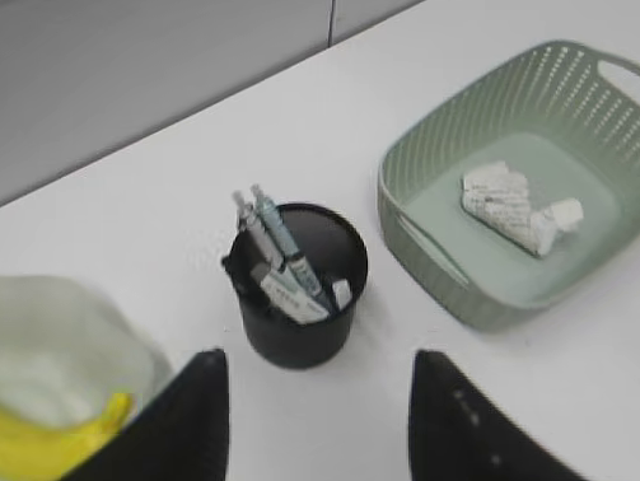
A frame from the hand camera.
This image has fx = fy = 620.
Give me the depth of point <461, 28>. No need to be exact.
Roughly 597 mm from the viewpoint.
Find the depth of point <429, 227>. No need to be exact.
Approximately 501 mm.
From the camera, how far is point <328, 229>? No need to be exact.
Looks like 400 mm.
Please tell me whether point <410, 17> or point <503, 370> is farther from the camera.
Point <410, 17>, I'd say.
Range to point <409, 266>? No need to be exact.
471 mm, roughly.
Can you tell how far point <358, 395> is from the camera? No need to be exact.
Roughly 443 mm from the viewpoint.
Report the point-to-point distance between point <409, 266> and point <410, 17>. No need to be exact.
My estimate is 270 mm.
